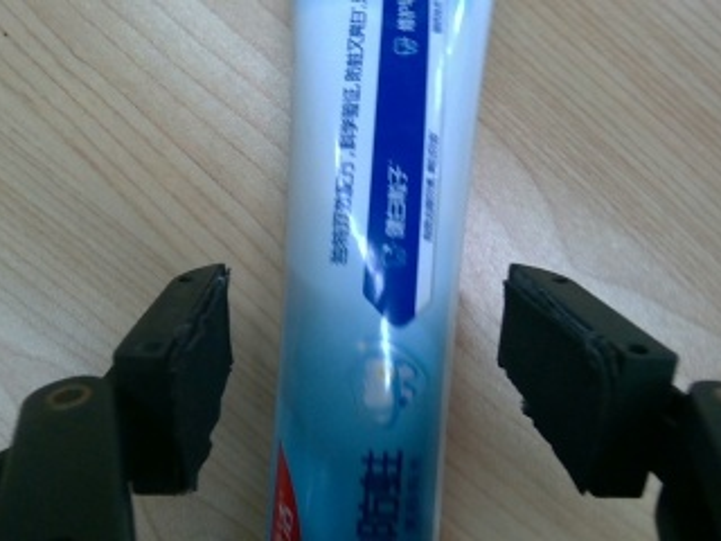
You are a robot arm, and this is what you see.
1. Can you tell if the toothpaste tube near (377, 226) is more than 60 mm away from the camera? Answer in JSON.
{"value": true}
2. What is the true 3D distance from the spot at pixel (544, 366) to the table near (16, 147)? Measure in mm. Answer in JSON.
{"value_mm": 146}
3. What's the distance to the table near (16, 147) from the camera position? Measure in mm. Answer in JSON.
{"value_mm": 131}
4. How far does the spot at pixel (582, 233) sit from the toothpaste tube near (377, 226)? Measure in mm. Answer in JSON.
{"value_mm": 64}
